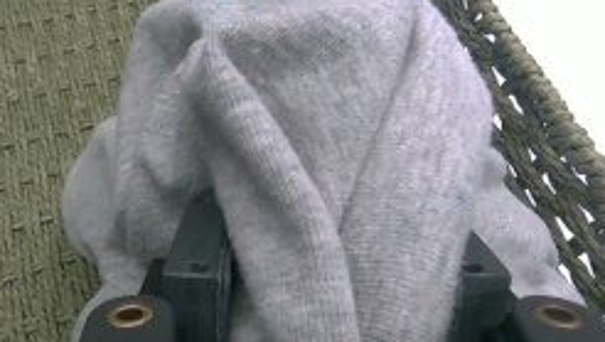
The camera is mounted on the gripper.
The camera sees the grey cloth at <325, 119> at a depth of 8.6 centimetres.
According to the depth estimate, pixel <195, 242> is 8.3 centimetres from the camera.
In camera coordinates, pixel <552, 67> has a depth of 34.2 centimetres.
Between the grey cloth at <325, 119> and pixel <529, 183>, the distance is 11.7 centimetres.
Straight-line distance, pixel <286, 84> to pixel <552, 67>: 30.3 centimetres.
